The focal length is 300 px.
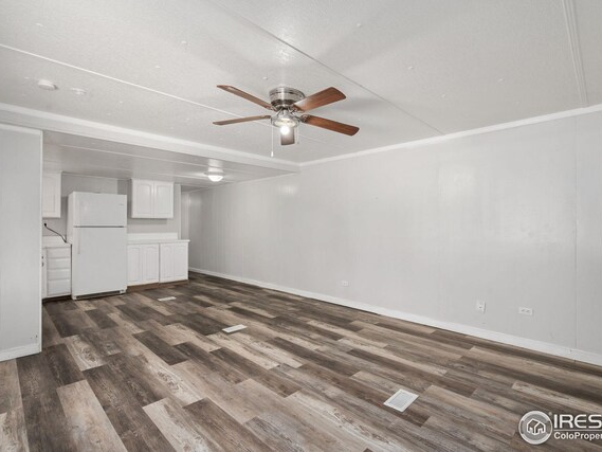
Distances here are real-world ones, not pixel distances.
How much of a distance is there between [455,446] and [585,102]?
315cm

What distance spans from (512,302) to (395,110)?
2.49 m

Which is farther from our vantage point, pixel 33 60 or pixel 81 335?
pixel 81 335

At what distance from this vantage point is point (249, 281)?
6891 mm

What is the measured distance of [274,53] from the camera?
2.02 m

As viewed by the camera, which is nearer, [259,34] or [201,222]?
[259,34]

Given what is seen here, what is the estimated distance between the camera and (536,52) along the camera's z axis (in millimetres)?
1960

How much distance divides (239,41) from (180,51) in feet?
1.42

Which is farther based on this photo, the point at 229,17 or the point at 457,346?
the point at 457,346

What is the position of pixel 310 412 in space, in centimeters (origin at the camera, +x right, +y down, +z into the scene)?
(7, 133, 216)

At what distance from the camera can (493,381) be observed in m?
2.54

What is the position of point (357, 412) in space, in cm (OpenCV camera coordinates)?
(40, 133, 215)

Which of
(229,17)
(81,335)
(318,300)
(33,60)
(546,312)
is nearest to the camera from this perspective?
(229,17)

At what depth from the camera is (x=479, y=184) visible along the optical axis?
358 cm

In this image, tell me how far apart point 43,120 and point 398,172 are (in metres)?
4.21

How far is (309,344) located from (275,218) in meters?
3.28

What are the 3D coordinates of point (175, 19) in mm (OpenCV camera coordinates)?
(-702, -1156, 1723)

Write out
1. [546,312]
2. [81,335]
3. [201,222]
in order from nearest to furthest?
[546,312]
[81,335]
[201,222]

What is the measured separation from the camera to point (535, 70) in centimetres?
219

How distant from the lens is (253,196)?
6794 mm

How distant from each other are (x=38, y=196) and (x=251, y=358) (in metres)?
2.77

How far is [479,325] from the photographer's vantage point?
3571 mm

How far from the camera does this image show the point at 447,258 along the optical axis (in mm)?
3849
